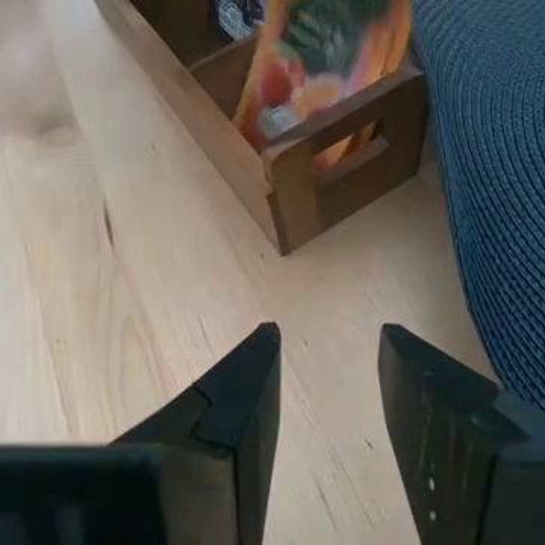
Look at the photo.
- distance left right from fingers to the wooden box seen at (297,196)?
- Left by 0.7 centimetres.
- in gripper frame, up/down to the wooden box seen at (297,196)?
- Up by 1.5 centimetres.
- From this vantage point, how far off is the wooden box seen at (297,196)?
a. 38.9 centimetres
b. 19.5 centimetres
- b.
